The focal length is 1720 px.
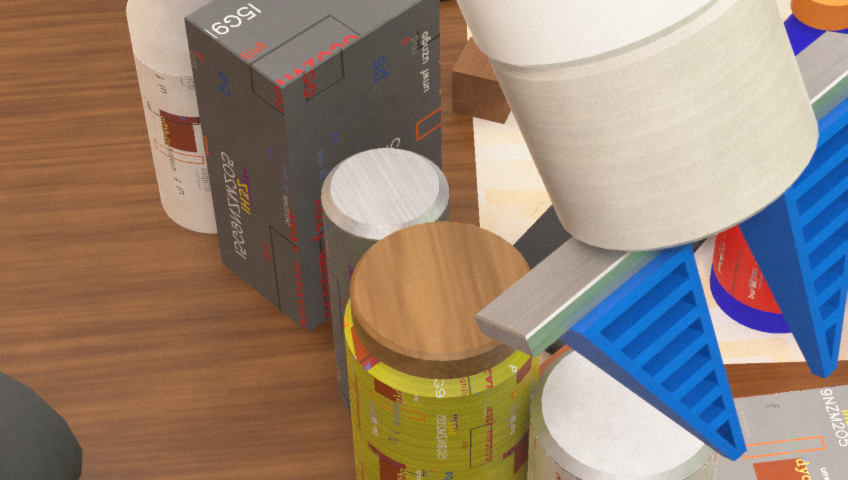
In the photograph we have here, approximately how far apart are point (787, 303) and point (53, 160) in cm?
57.1

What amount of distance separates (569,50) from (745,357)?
0.49 meters

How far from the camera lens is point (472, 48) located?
0.93 metres

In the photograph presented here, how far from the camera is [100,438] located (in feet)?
2.59

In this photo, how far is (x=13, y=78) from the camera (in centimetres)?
96.0

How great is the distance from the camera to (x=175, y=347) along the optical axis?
2.708 ft

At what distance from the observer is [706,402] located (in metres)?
0.41

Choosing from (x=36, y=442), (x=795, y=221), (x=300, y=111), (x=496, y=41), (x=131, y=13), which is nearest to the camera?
(x=496, y=41)

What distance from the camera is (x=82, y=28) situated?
3.244ft

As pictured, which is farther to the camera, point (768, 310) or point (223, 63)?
point (768, 310)

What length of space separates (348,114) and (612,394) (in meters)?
0.18

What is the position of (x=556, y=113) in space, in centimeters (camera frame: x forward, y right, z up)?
(35.9, 2.8, 2.6)

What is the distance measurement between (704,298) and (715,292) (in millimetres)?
451

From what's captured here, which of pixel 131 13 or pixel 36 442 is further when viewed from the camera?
pixel 131 13

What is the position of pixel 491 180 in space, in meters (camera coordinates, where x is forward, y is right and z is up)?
(0.898, 0.035, 0.031)

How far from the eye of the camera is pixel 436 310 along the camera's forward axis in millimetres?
645

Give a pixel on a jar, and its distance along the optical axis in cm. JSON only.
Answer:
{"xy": [436, 359], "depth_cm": 63.2}

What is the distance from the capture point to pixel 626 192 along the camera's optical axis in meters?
0.36
